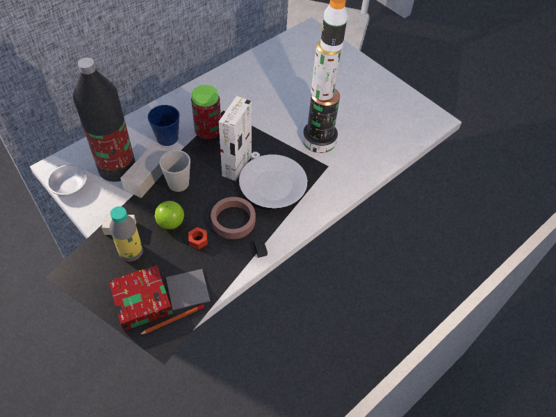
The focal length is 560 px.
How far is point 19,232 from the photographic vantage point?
2300mm

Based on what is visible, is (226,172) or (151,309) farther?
(226,172)

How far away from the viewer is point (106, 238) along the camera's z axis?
1.21 metres

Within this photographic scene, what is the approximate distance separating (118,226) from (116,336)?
109.6 cm

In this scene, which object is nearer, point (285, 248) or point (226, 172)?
point (285, 248)

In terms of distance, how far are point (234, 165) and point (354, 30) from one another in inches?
55.04

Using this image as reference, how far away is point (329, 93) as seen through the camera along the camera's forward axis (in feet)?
4.08

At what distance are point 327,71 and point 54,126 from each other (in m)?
0.73

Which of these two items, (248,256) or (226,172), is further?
(226,172)

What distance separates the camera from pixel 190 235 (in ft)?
3.94

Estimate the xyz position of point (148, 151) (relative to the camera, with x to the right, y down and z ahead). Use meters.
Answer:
(-0.300, -0.133, 1.303)

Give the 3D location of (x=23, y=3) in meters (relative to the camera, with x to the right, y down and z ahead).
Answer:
(-0.534, -0.429, 1.180)

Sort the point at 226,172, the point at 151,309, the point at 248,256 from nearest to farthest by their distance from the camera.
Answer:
the point at 151,309, the point at 248,256, the point at 226,172

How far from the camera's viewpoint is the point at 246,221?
125.3 cm

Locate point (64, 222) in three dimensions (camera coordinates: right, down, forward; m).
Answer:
(-0.646, 0.041, 1.707)

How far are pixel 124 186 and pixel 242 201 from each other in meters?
0.27

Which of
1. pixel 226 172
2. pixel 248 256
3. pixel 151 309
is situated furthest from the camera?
pixel 226 172

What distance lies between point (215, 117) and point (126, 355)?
1.08m

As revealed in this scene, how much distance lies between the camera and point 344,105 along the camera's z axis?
1.48 meters

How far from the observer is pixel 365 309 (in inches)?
85.04

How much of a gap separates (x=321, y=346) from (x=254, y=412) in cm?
33.8

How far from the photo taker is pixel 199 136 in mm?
1385

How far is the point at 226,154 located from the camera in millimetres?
1253
